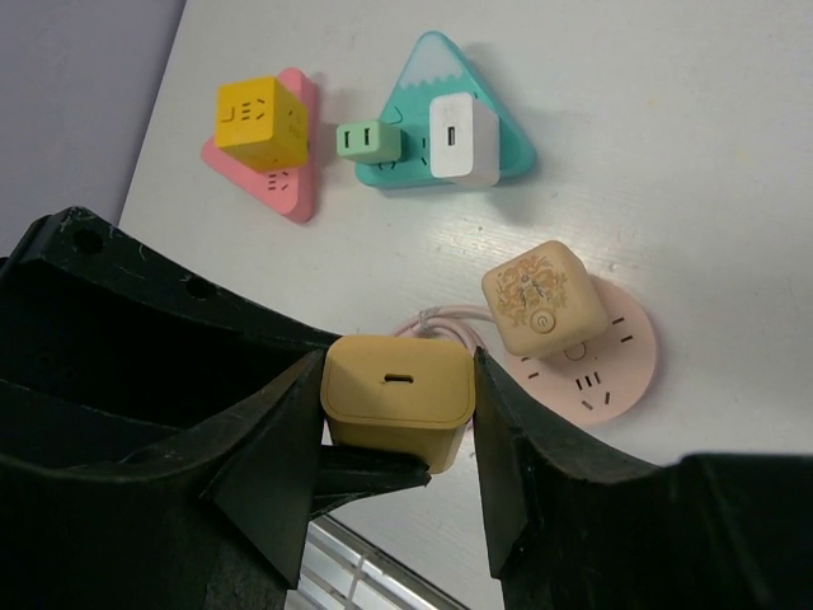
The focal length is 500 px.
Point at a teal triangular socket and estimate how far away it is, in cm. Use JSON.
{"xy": [438, 76], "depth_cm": 39.4}
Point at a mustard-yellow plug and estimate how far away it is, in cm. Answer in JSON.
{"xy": [398, 392], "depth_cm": 13.5}
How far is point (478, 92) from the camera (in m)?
0.379
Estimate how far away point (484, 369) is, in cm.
12.6
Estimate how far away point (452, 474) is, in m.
0.397
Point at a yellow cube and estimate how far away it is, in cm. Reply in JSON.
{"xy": [261, 121], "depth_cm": 42.1}
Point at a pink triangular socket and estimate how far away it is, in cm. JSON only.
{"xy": [282, 191], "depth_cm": 47.6}
